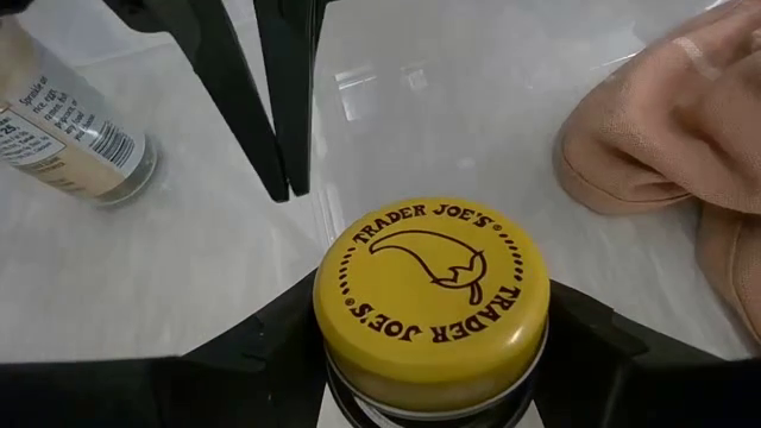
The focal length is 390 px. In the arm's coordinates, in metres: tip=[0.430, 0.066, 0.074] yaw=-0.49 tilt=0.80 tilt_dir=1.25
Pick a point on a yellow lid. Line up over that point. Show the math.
Yellow lid: at (432, 289)
Going straight down, the gripper lands at: (426, 280)
Gap right in the picture ~ 0.003 m
Gap up in the picture ~ -0.011 m
Picture right, in the arm's axes = (cos(yaw), sin(yaw)) = (cos(-0.49), sin(-0.49)) = (0.882, -0.471)
Picture up, in the arm's axes = (-sin(yaw), cos(yaw)) = (0.471, 0.882)
Move = gap right * picture right + gap up * picture up = 0.003 * (0.882, -0.471) + (-0.011) * (0.471, 0.882) = (-0.003, -0.011) m
Target = tip + move = (0.430, 0.066) + (-0.003, -0.011) = (0.427, 0.055) m
Distance to move = sqrt((-0.003)**2 + (-0.011)**2) = 0.011 m
Lined up already (within 0.02 m)? 0.011 < 0.02, so yes
